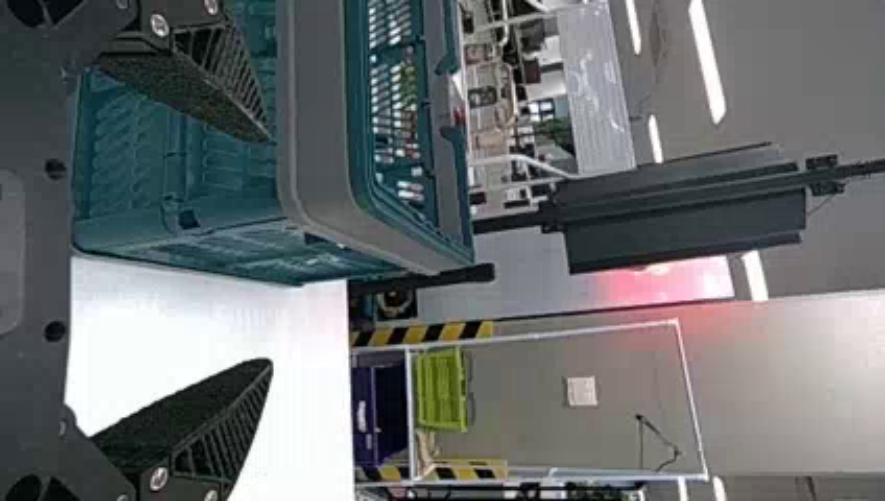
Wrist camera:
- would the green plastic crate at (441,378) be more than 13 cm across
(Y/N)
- Y
